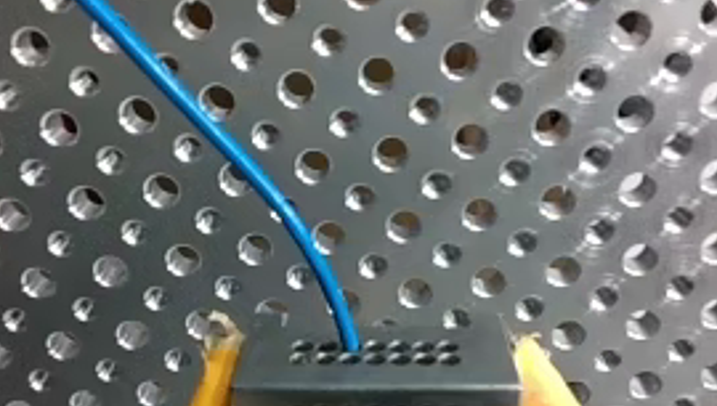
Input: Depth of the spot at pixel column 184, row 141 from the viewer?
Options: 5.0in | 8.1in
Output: 8.1in
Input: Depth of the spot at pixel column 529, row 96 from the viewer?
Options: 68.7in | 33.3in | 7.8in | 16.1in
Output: 7.8in
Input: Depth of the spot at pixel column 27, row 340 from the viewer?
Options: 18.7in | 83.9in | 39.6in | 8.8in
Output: 8.8in
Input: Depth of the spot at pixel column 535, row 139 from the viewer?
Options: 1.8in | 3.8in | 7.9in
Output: 7.9in
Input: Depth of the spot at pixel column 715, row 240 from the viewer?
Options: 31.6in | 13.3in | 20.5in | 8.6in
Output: 8.6in
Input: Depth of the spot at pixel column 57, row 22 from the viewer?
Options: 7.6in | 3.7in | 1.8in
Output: 7.6in
